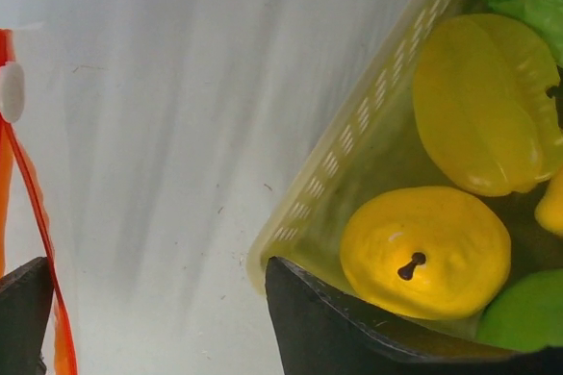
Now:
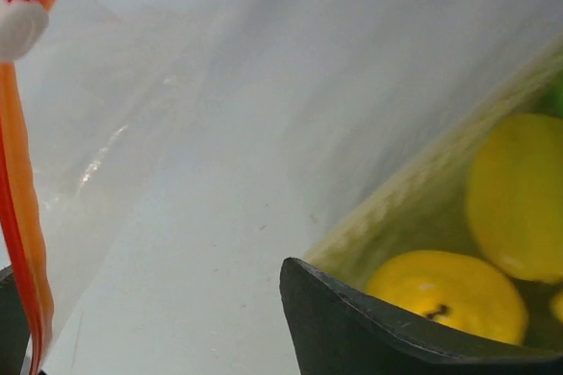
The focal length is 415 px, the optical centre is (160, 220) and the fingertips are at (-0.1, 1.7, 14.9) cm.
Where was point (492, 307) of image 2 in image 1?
[471, 237]
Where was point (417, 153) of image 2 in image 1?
[353, 89]
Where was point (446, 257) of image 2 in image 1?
[411, 194]
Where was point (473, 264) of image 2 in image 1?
[440, 195]
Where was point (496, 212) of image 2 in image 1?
[450, 132]
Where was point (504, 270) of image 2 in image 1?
[475, 192]
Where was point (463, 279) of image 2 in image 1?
[433, 215]
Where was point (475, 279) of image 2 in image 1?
[446, 211]
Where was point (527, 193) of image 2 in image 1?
[477, 102]
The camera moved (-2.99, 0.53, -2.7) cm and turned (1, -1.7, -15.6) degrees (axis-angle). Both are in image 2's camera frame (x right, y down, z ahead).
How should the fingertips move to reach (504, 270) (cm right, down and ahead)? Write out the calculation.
Match in image 1: (475, 192)
Lens distortion: small
Corrected for the turn = (475, 192) rotated by (-1, 1.7, 15.6) degrees = (490, 288)
Shift in y = 288 − 270 = 18 px
Pixels from centre = 288 − 220 = 68 px
Depth = (focal length × move down − pixels from centre × move ahead) / shift = (415 × 0.53 − 68 × (-2.7)) / 18 = (219.95 − (-183.6)) / 18 = 403.55 / 18 = 22.4 cm
Right of the camera ≈ 18.9 cm
Down from the camera ≈ 2.8 cm
From the fingertips = (right, down, depth) − fingertips = (18.9, 2.8, 22.4) − (-0.1, 1.7, 14.9) = (19.0, 1.1, 7.5) cm
Between the fingers? no
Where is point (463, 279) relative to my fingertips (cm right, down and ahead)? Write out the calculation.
Match in image 1: (433, 215)
Lens distortion: small
Corrected for the turn = (433, 215) rotated by (-1, 1.7, 15.6) degrees = (441, 299)
Shift in x = 441 − 463 = -22 px
Pixels from centre = 441 − 160 = 281 px
Depth = (focal length × move right − pixels from centre × move ahead) / shift = (415 × (-2.99) − 281 × (-2.7)) / (-22) = (-1240.85 − (-758.7)) / (-22) = -482.15 / (-22) = 21.9 cm
Right of the camera ≈ 16.2 cm
Down from the camera ≈ 3.2 cm
From the fingertips = (right, down, depth) − fingertips = (16.2, 3.2, 21.9) − (-0.1, 1.7, 14.9) = (16.3, 1.5, 7.0) cm
Between the fingers? no
